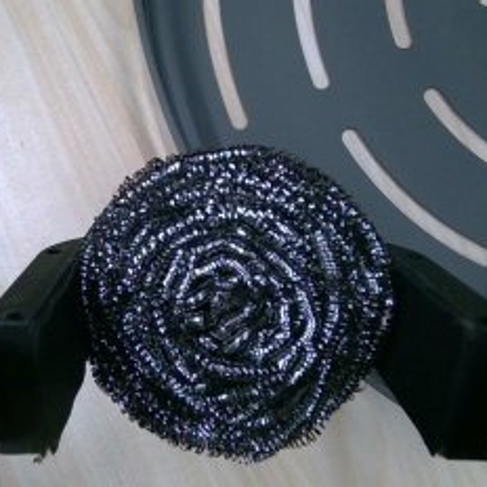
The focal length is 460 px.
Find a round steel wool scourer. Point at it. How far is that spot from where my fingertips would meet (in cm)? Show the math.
Where the fingertips would meet: pixel (217, 261), depth ~ 11.2 cm
Round steel wool scourer: pixel (236, 261), depth ~ 7.7 cm
Ahead = object depth - fingertip depth = 7.7 - 11.2 = -3.5 cm
Right of the fingertips ~ 0.0 cm
Down from the fingertips ~ -0.2 cm
Distance = sqrt(ahead**2 + right**2 + down**2) = sqrt((-3.5)**2 + 0.0**2 + (-0.2)**2) = 3.5 cm
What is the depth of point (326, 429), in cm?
20.6
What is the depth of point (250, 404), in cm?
7.8
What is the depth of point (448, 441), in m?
0.07
